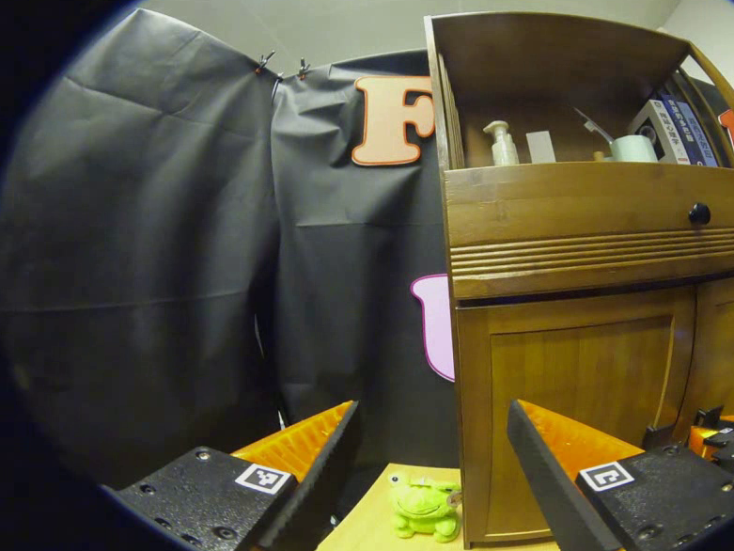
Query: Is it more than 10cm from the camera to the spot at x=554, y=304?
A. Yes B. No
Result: A. Yes
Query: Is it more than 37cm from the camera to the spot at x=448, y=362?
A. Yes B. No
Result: A. Yes
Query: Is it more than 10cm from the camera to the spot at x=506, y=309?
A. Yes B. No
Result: A. Yes
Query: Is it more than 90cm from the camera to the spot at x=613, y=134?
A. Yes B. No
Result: B. No
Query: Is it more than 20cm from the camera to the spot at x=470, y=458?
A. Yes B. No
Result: A. Yes
